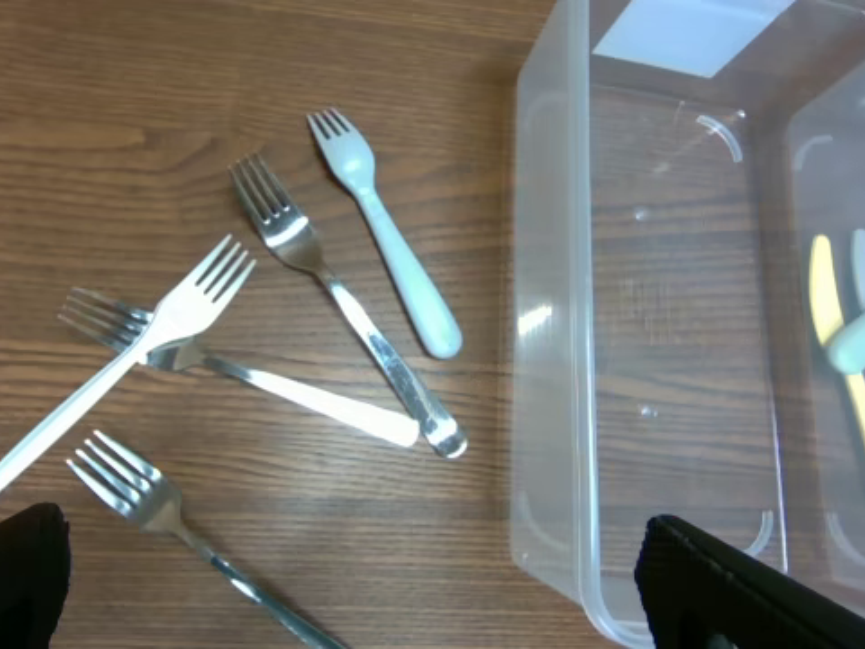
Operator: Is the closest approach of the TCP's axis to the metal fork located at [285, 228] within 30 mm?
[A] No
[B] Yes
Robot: [A]
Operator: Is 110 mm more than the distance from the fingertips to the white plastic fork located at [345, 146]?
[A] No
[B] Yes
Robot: [A]
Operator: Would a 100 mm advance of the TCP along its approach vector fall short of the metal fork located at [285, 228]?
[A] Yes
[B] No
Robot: [A]
